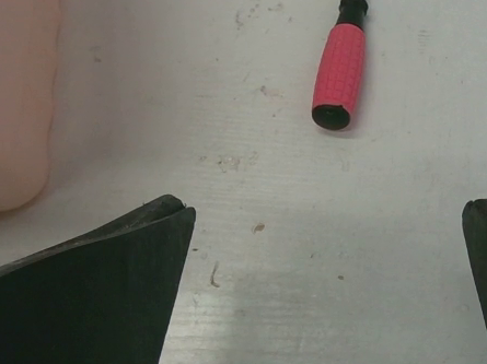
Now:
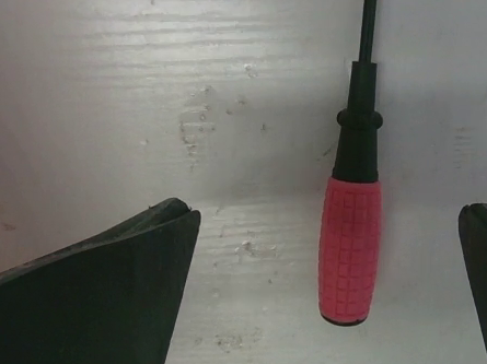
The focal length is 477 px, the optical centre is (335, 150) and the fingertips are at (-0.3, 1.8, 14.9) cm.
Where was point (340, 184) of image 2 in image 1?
[339, 26]
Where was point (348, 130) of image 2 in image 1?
[347, 7]
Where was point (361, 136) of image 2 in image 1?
[356, 8]
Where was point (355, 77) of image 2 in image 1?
out of view
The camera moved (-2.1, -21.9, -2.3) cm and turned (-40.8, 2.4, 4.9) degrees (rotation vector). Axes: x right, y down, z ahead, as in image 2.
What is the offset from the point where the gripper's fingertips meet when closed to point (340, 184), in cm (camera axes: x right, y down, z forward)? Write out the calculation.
Same point in image 1: (339, 26)
Lens distortion: small
With the camera's turn undone = (339, 26) rotated by (40.8, -2.4, -4.9) degrees = (273, -539)
Disparity in y = -539 − 184 = -723 px
Pixels from centre = -539 − 150 = -689 px
Depth = (focal length × move down − pixels from centre × move ahead) / disparity = (477 × (-21.9) − (-689) × (-2.3)) / (-723) = (-10446.3 − 1584.7) / (-723) = -12031 / (-723) = 16.6 cm
Right of the camera = (x − centre x) × depth / focal length = (340 − 335) × 16.6 / 477 = 0.2 cm
Down from the camera = (y − centre y) × depth / focal length = (184 − 150) × 16.6 / 477 = 1.2 cm
From the fingertips = (right, down, depth) − fingertips = (0.2, 1.2, 16.6) − (-0.3, 1.8, 14.9) = (0.5, -0.6, 1.7) cm
Is that point where the fingertips would close? no
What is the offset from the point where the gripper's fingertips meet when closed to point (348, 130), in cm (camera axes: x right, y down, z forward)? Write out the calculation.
Same point in image 1: (347, 7)
Lens distortion: small
With the camera's turn undone = (347, 7) rotated by (40.8, -2.4, -4.9) degrees = (282, -598)
Disparity in y = -598 − 130 = -728 px
Pixels from centre = -598 − 150 = -748 px
Depth = (focal length × move down − pixels from centre × move ahead) / disparity = (477 × (-21.9) − (-748) × (-2.3)) / (-728) = (-10446.3 − 1720.4) / (-728) = -12166.7 / (-728) = 16.7 cm
Right of the camera = (x − centre x) × depth / focal length = (348 − 335) × 16.7 / 477 = 0.5 cm
Down from the camera = (y − centre y) × depth / focal length = (130 − 150) × 16.7 / 477 = -0.7 cm
From the fingertips = (right, down, depth) − fingertips = (0.5, -0.7, 16.7) − (-0.3, 1.8, 14.9) = (0.8, -2.5, 1.8) cm
Is that point where the fingertips would close? no
